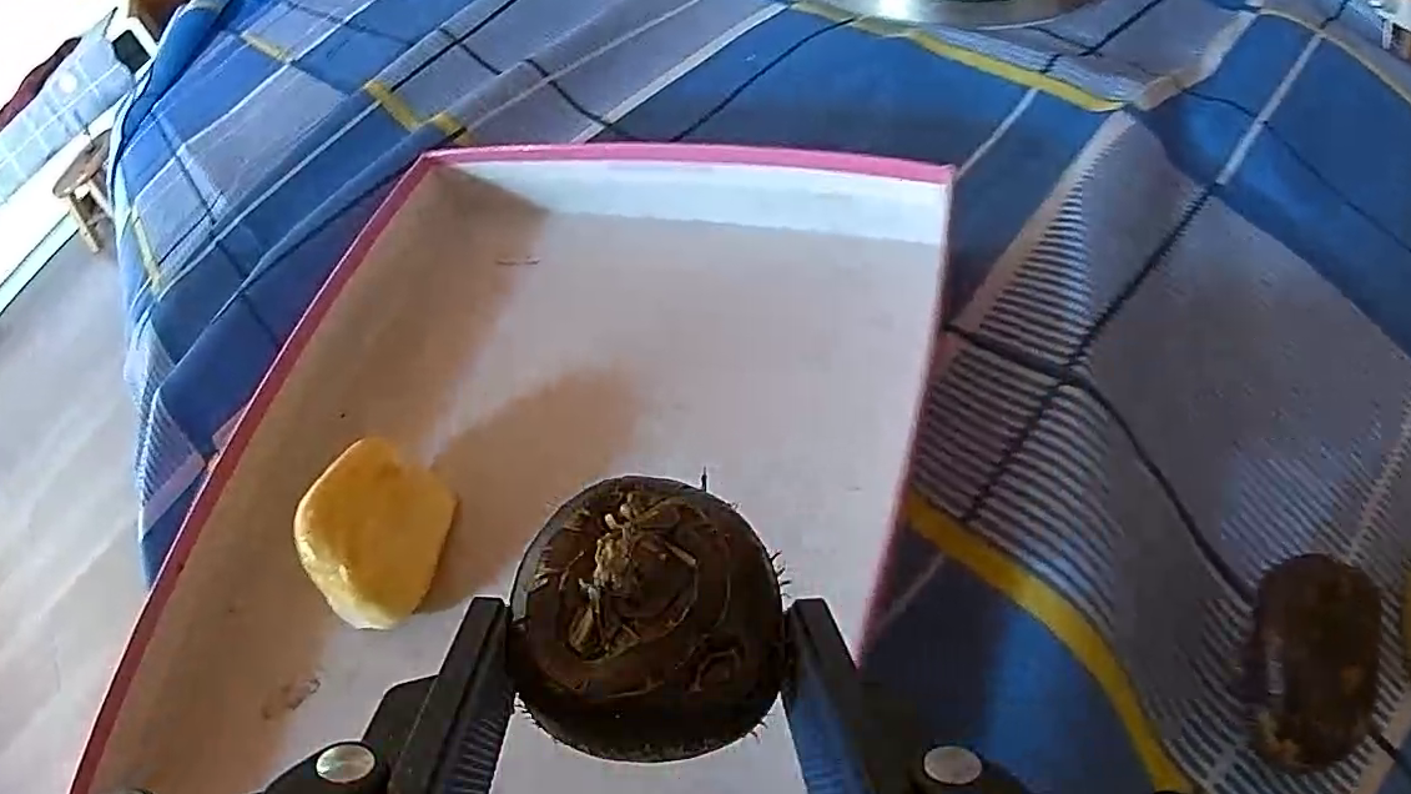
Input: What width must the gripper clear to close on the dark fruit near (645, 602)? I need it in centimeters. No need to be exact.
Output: 4
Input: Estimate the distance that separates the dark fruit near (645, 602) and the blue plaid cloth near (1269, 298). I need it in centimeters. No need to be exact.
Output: 20
